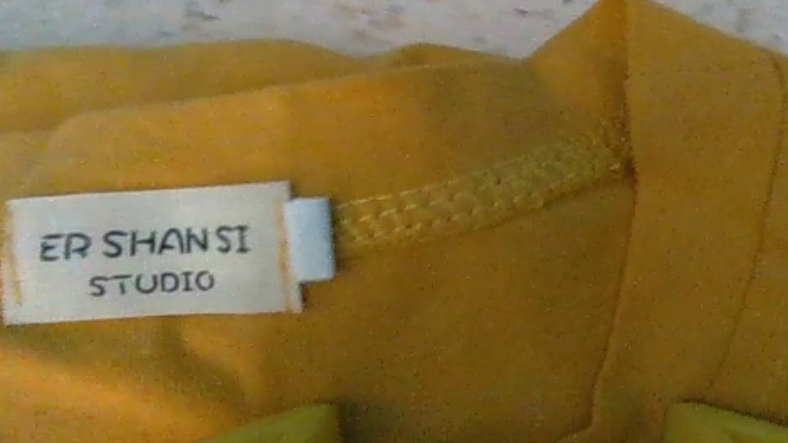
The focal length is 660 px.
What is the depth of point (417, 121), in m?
0.092
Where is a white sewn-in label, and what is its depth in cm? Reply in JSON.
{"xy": [182, 250], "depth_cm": 8.9}
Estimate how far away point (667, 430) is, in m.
0.091
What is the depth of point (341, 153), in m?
0.092
